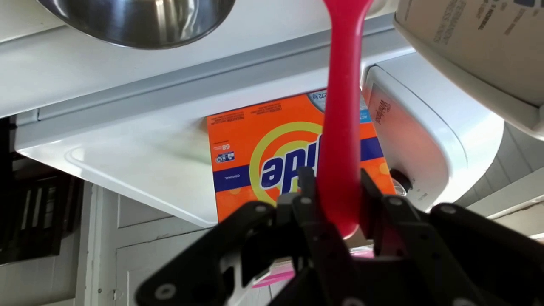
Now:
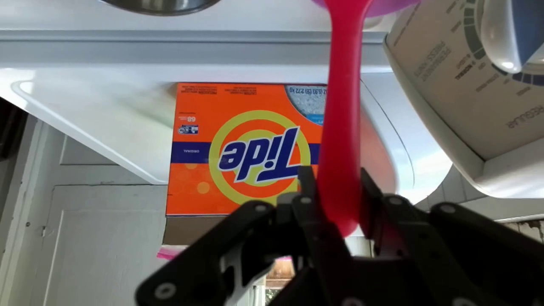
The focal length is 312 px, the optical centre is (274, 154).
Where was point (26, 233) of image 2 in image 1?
[100, 299]
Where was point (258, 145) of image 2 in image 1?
[295, 157]
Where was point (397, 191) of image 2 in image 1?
[450, 172]
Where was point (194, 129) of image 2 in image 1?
[230, 156]
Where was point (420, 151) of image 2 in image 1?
[464, 123]
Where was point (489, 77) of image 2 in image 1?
[515, 14]
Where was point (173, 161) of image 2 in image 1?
[217, 190]
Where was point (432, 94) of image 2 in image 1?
[459, 55]
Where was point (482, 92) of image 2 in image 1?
[512, 33]
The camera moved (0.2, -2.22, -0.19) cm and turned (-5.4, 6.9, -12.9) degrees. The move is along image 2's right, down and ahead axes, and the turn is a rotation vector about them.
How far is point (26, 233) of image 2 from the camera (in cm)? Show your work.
In image 1: (100, 299)
Lens distortion: small
Without the rotation = (100, 299) rotated by (5.4, -6.9, 12.9) degrees = (27, 227)
Disparity in y = 227 − 233 = -6 px, too small to triangulate
Depth ≈ 126.3 cm
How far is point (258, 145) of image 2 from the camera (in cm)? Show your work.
In image 1: (295, 157)
Lens distortion: small
Without the rotation = (295, 157) rotated by (5.4, -6.9, 12.9) degrees = (260, 128)
Disparity in y = 128 − 145 = -17 px
Pixels from centre = 128 − 154 = -26 px
Depth = (focal length × move down − pixels from centre × move ahead) / disparity = (312 × (-2.22) − (-26) × (-0.19)) / (-17) = (-692.64 − 4.94) / (-17) = -697.58 / (-17) = 41.0 cm
